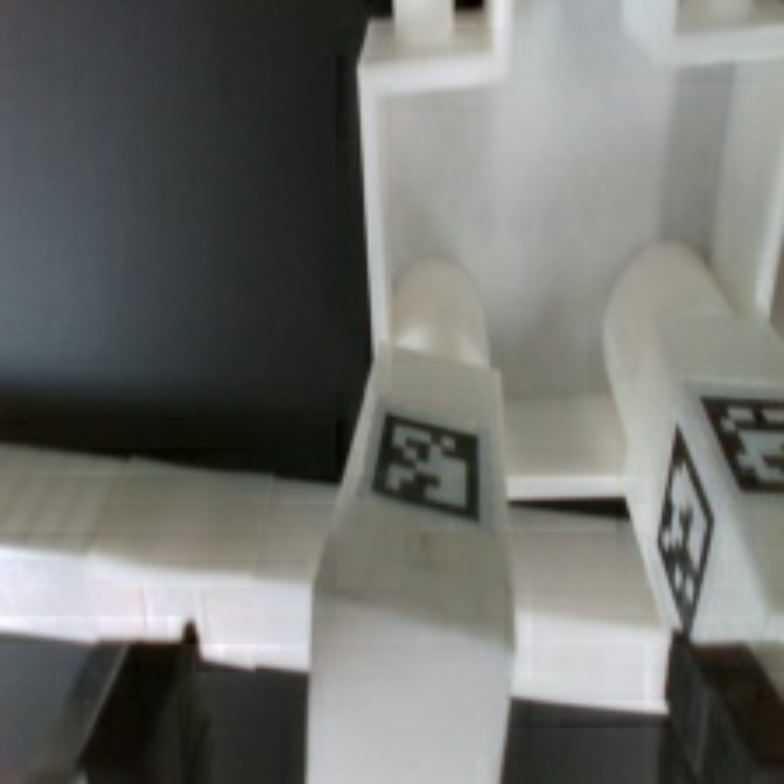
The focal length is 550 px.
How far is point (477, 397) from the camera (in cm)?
12.5
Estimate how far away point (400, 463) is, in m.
0.107
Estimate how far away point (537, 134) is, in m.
0.157
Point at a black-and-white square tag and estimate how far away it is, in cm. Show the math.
Pixel: (421, 463)
Opposite edges: (378, 453), (477, 478)
Span in the image = √((477 − 378)² + (478 − 453)²) = 102 px
True span ≈ 1.9 cm
Distance = focal length × true span ÷ span in the image = 550 × 1.9 ÷ 102 = 10.2 cm
